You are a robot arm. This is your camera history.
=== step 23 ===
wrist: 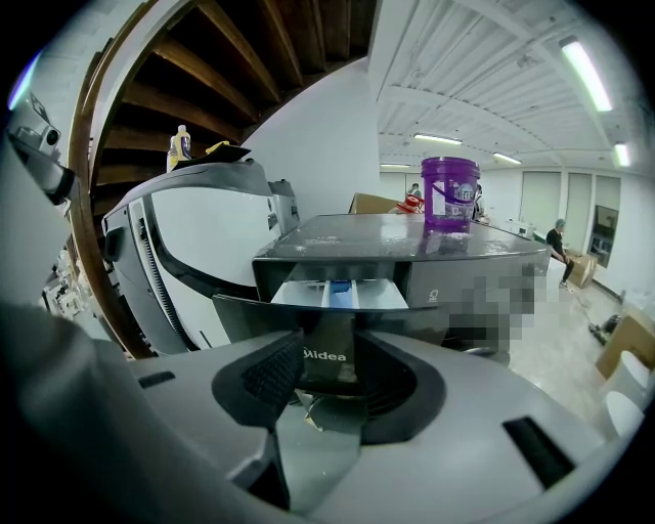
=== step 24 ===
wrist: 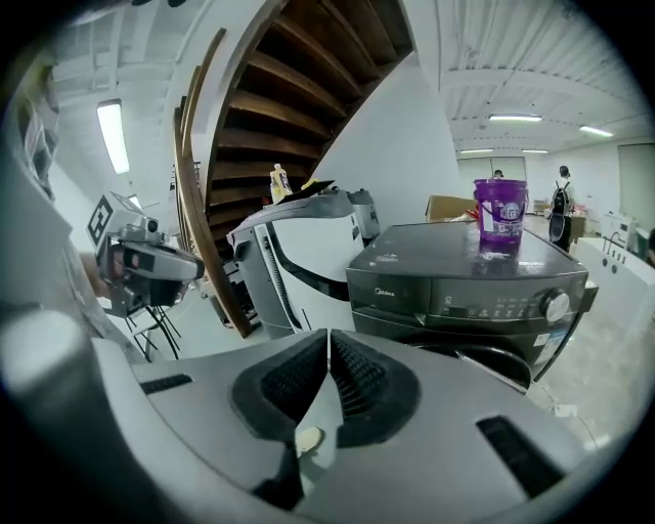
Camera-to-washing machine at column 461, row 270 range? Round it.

By my estimate, the washing machine at column 461, row 270 is 26 centimetres from the camera.

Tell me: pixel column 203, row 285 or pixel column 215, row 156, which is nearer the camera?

Of pixel column 203, row 285 and pixel column 215, row 156, the lower depth value goes to pixel column 215, row 156.

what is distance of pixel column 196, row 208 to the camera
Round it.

In camera coordinates, pixel column 196, row 208 has a depth of 107 centimetres.

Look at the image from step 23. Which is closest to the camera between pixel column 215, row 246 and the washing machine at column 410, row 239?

Of pixel column 215, row 246 and the washing machine at column 410, row 239, the shallower in depth is the washing machine at column 410, row 239.

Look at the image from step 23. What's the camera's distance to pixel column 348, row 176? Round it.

Seen from the camera, pixel column 348, row 176 lies at a depth of 143 centimetres.

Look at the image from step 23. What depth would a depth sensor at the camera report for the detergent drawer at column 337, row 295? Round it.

Measured from the camera, the detergent drawer at column 337, row 295 is 19 centimetres away.

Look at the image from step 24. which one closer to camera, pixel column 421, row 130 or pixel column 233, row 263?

Out of pixel column 421, row 130 and pixel column 233, row 263, closest to the camera is pixel column 421, row 130.

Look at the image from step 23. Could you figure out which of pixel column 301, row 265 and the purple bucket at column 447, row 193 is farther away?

In terms of distance to the camera, between pixel column 301, row 265 and the purple bucket at column 447, row 193 the larger belongs to the purple bucket at column 447, row 193.

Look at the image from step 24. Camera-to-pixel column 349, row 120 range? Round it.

The camera is separated from pixel column 349, row 120 by 137 centimetres.

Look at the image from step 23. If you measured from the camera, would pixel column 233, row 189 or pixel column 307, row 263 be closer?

Weighing pixel column 233, row 189 against pixel column 307, row 263 for camera distance, the nearer is pixel column 307, row 263.

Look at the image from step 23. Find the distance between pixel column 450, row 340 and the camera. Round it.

From where the picture was taken, pixel column 450, row 340 is about 20 centimetres away.

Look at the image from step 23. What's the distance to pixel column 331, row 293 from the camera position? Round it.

The camera is separated from pixel column 331, row 293 by 20 centimetres.

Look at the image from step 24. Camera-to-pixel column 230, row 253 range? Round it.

Measured from the camera, pixel column 230, row 253 is 174 centimetres away.

